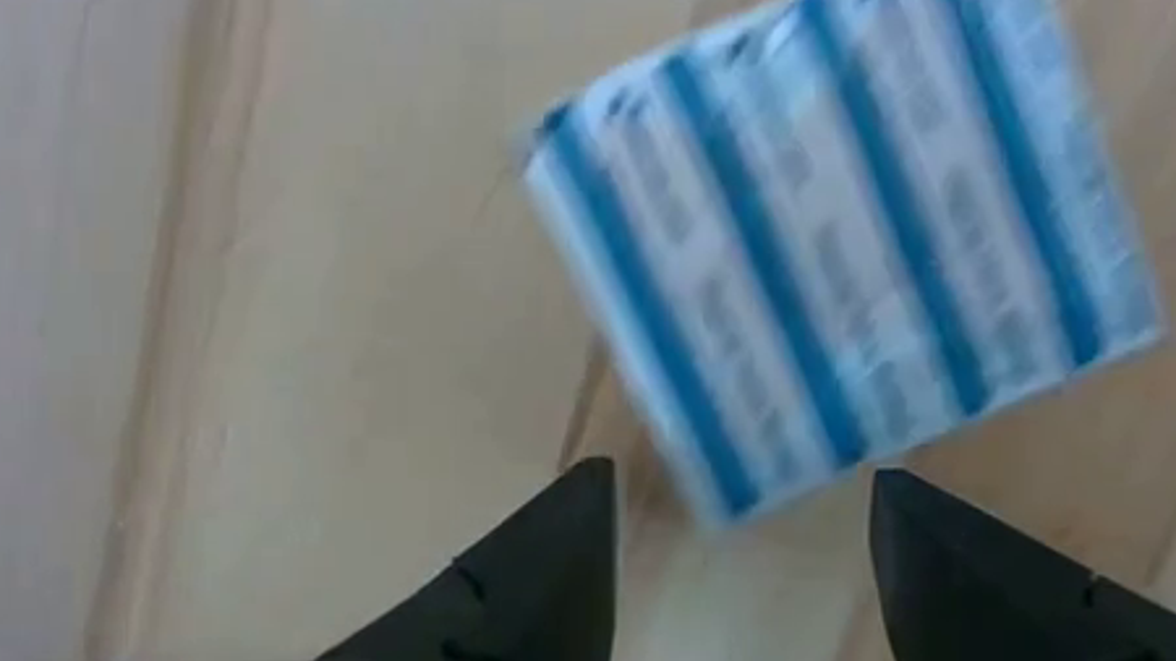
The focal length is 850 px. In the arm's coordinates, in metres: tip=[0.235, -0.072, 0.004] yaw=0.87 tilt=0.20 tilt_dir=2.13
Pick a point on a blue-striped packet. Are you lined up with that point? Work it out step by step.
Blue-striped packet: pixel (829, 199)
Spot straight below the gripper: (748, 488)
Gap right in the image ≈ 0.010 m
Gap up in the image ≈ 0.038 m
Image right, in the arm's axes = (cos(yaw), sin(yaw)) = (cos(0.87), sin(0.87)) = (0.645, 0.764)
Image up, in the arm's axes = (-sin(yaw), cos(yaw)) = (-0.764, 0.645)
Move = gap right * image right + gap up * image up = 0.010 * (0.645, 0.764) + 0.038 * (-0.764, 0.645) = (-0.023, 0.032) m
New position = tip + move = (0.235, -0.072) + (-0.023, 0.032) = (0.212, -0.040) m
Distance to move = sqrt((-0.023)^2 + 0.032^2) = 0.039 m
Lined up (within 0.02 m)? 0.039 >= 0.02, so no
